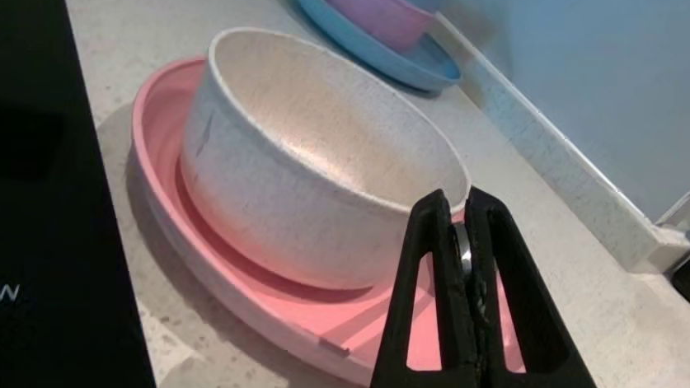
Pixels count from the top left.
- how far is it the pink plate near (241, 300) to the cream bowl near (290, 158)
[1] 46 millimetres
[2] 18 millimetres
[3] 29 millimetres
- 1
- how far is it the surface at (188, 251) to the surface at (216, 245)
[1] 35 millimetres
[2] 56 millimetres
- 1
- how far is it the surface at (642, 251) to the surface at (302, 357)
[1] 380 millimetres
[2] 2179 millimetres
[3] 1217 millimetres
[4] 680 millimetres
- 1
